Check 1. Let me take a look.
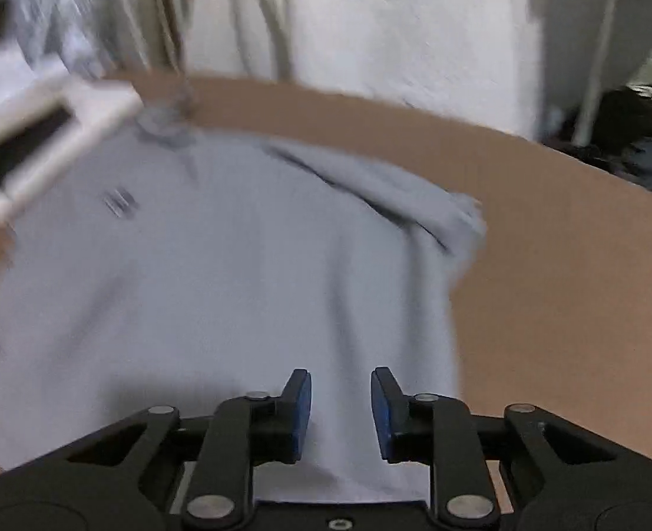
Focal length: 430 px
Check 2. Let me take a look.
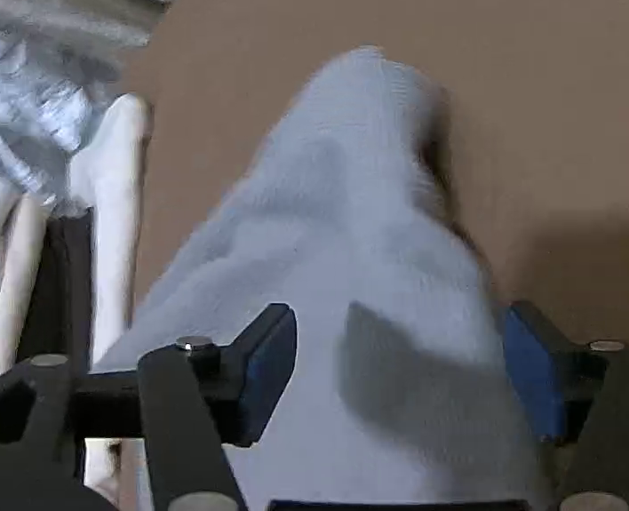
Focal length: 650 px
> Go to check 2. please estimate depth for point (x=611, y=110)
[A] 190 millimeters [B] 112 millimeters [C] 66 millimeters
A
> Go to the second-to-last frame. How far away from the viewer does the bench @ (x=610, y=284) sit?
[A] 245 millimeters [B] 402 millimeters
B
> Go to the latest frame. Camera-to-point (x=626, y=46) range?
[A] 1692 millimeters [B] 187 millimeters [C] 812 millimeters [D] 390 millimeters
B
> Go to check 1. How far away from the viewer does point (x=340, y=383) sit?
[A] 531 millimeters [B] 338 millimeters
B
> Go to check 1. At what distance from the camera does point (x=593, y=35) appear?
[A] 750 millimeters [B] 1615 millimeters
A
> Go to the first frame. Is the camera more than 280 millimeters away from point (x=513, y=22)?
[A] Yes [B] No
A
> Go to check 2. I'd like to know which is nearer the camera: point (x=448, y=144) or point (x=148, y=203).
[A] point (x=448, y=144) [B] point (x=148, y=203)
A
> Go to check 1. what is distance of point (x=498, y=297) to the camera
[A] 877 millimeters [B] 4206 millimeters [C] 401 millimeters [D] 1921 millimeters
C
